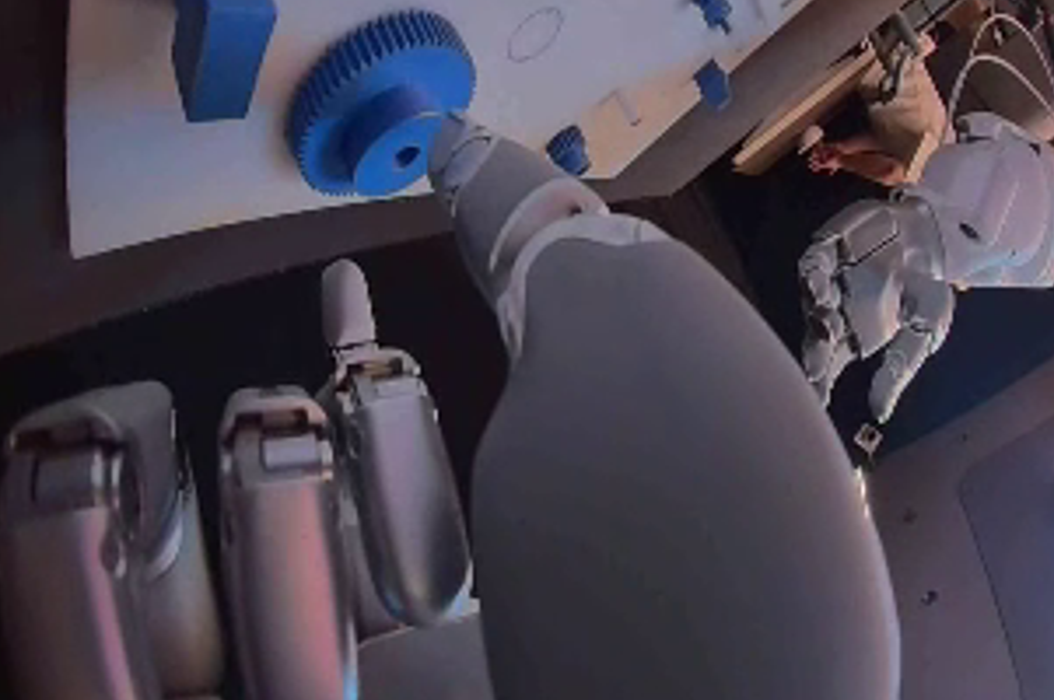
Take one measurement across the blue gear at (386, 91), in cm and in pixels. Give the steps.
Physical size ~ 5.6 cm
Edges: (320, 191), (436, 17)
Apparent size = sqrt((436 - 320)**2 + (191 - 17)**2) = 209 px
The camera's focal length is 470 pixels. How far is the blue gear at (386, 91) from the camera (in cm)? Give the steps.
Distance from the camera = focal length * physical size / apparent size = 470 * 5.6 / 209 = 12.6 cm
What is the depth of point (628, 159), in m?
0.38
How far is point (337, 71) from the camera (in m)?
0.12
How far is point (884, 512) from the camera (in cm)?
207.8
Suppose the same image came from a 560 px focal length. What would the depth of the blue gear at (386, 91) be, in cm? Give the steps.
Distance from the camera = focal length * physical size / apparent size = 560 * 5.6 / 209 = 15.0 cm
